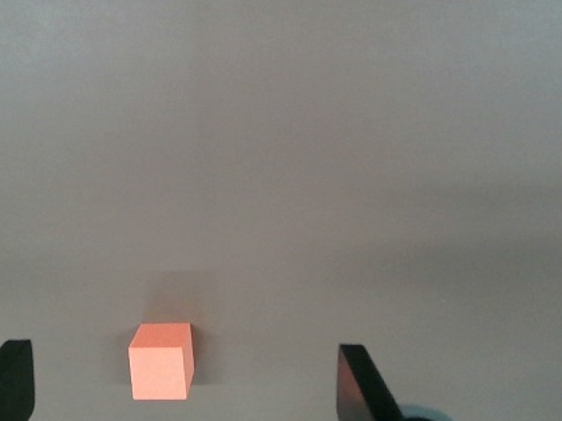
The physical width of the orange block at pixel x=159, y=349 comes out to 7.1 cm.
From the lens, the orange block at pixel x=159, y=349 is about 56.3 cm away.
